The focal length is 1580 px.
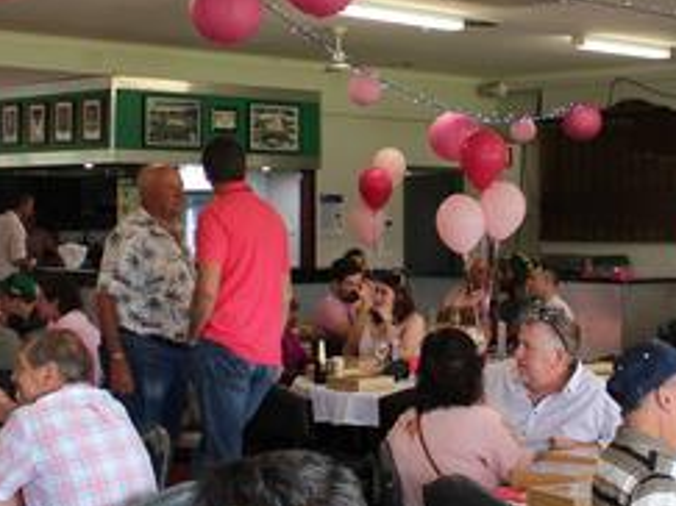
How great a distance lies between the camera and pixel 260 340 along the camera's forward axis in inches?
264

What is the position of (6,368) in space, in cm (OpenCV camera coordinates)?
(-150, 53, 726)

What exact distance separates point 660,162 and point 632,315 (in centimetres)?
322

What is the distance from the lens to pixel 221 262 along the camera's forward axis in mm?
6570

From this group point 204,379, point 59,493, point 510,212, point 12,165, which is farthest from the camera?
point 12,165

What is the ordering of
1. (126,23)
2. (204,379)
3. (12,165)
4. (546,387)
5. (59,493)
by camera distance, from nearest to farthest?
(59,493), (546,387), (204,379), (126,23), (12,165)

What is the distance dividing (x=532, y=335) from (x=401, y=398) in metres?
2.04

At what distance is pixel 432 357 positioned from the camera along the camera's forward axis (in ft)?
16.8

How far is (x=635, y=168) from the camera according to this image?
1661cm

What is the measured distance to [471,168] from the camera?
10.7 m

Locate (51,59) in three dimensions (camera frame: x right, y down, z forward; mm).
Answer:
(-2360, -1591, 13275)

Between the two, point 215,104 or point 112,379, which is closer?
point 112,379

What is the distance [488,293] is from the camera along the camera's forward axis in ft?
33.3

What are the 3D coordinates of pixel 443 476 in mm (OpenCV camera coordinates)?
(313, 664, 4661)

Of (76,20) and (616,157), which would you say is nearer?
(76,20)

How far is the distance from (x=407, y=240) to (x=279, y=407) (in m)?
9.73

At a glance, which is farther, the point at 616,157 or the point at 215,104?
the point at 616,157

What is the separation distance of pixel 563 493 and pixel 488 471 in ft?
2.10

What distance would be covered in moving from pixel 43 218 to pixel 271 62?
2.85 metres

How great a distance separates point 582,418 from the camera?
18.6 ft

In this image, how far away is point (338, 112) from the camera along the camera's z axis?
16108 millimetres

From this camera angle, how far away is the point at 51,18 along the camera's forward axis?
11.9m

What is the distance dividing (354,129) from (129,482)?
12.0 meters
